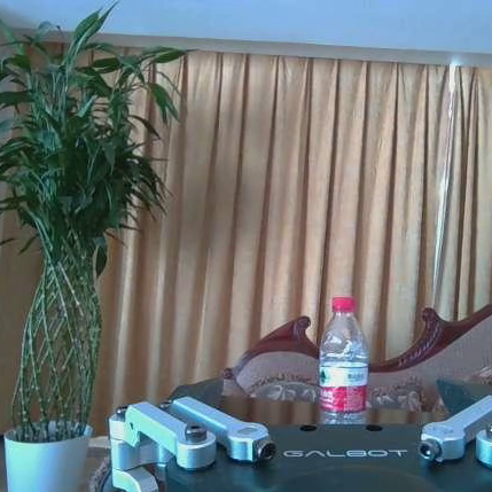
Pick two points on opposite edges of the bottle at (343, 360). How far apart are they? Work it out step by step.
Physical size ≈ 6.5 cm
Edges: (319, 360), (368, 360)
Apparent size = 368 - 319 = 49 px
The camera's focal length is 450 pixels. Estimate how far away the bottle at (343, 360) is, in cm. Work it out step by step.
Depth = focal length × physical size / apparent size = 450 × 6.5 / 49 = 59.7 cm
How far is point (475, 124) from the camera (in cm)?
259.6
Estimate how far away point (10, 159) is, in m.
1.83
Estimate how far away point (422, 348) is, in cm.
201.7
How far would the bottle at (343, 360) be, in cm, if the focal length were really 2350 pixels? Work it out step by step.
Depth = focal length × physical size / apparent size = 2350 × 6.5 / 49 = 311.7 cm
